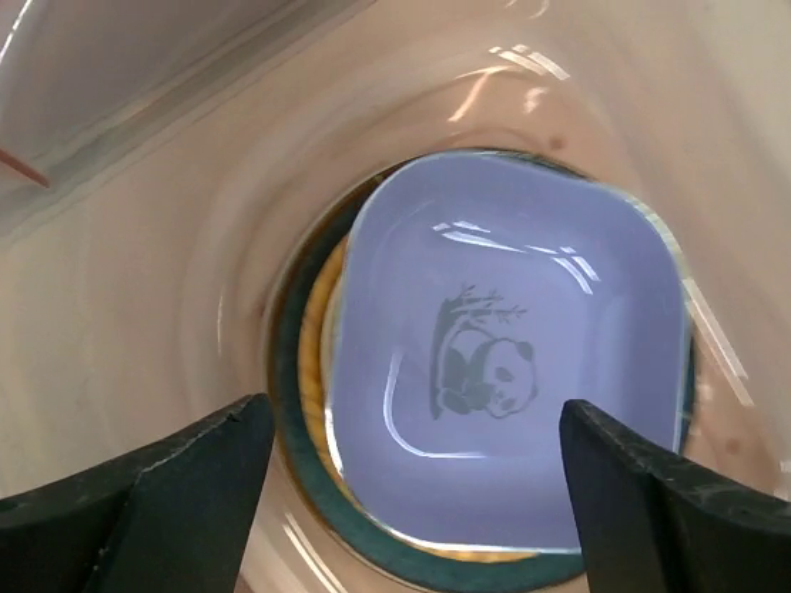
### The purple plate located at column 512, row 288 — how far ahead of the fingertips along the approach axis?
11.4cm

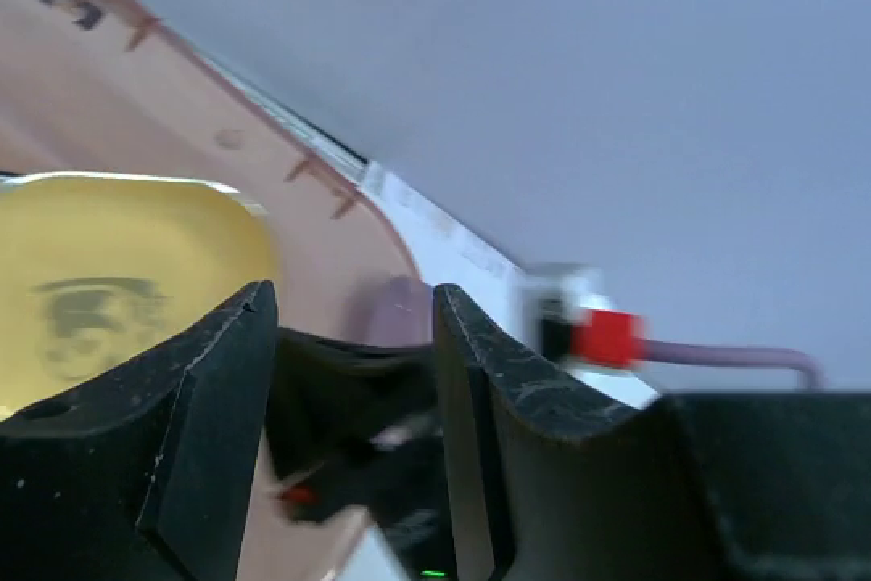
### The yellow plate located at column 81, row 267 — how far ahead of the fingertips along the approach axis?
8.4cm

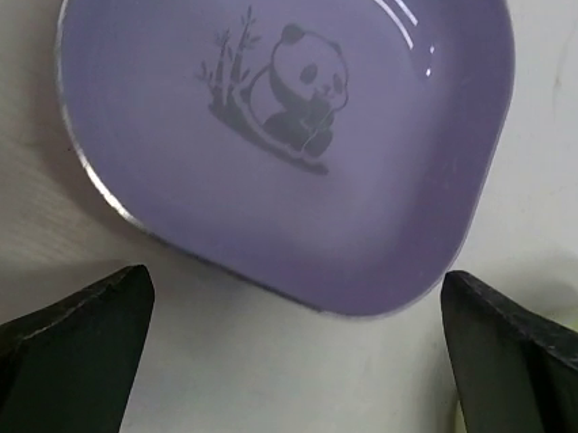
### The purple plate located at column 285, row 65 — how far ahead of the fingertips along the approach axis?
8.1cm

